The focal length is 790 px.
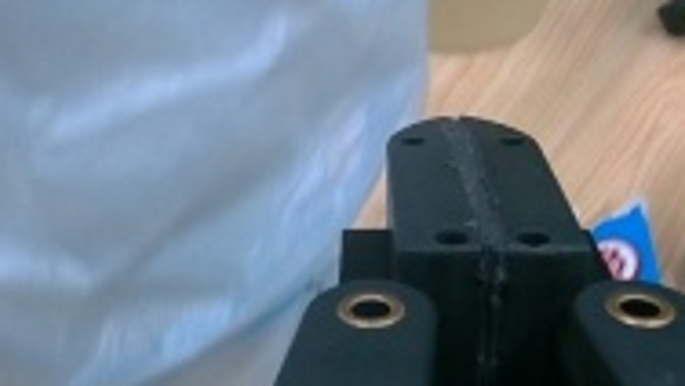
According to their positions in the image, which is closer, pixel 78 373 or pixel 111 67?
pixel 111 67

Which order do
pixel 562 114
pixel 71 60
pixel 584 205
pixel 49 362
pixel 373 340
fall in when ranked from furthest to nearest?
pixel 562 114 → pixel 584 205 → pixel 49 362 → pixel 71 60 → pixel 373 340

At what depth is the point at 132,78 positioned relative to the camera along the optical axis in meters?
0.122

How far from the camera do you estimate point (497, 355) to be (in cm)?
8.7

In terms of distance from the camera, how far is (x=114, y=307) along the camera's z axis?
0.475 ft

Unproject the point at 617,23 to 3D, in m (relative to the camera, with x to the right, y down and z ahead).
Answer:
(0.179, -0.110, 0.501)

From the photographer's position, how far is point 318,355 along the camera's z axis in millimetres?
71

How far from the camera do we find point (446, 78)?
45.3 centimetres

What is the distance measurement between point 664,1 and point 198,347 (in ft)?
1.528

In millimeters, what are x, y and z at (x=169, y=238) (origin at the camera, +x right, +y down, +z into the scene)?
(-31, 8, 144)

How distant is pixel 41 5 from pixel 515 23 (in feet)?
1.286

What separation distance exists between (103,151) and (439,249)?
0.062m

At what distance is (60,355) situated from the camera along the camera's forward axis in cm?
14.3

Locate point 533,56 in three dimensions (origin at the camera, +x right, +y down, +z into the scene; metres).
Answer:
(0.116, -0.083, 0.472)

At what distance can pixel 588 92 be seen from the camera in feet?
1.483

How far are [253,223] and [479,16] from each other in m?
0.321

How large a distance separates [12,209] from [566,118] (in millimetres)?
361

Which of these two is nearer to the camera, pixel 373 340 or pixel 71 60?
pixel 373 340

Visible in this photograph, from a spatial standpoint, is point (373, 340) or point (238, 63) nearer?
point (373, 340)

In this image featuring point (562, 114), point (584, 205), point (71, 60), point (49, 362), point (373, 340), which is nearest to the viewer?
point (373, 340)

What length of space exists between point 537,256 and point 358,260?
0.024 m

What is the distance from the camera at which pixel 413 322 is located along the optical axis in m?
0.075

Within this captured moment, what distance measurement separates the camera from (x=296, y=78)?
148mm
